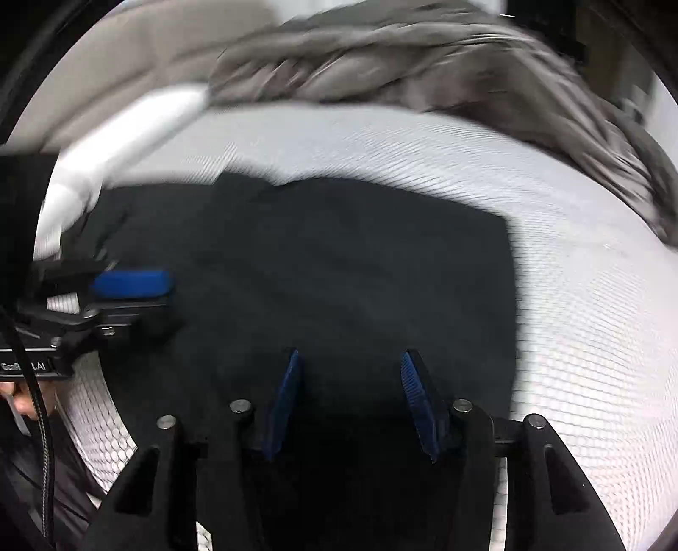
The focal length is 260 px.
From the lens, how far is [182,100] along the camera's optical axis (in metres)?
0.507

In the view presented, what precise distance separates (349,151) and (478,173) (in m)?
0.186

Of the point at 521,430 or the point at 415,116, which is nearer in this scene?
the point at 521,430

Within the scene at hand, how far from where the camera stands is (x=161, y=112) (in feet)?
1.502

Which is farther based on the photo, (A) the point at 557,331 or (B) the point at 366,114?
(B) the point at 366,114

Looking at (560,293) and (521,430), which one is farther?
(560,293)

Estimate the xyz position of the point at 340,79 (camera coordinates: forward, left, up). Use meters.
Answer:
(0.409, 0.015, 0.437)

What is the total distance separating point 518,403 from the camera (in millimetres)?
133

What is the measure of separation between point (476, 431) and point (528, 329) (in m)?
0.140

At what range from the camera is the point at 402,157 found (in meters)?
0.322

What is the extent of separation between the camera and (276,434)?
67 mm

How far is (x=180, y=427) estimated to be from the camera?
61 mm

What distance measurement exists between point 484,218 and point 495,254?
0.048 m

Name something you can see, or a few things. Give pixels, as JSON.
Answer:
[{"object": "crumpled grey cloth", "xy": [424, 64]}, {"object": "pants", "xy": [339, 263]}]

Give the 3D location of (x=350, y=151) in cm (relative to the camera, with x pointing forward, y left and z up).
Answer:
(34.0, -0.5, 20.1)

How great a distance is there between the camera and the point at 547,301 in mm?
171

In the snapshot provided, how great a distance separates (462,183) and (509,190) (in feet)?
0.227

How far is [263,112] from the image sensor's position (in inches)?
18.89
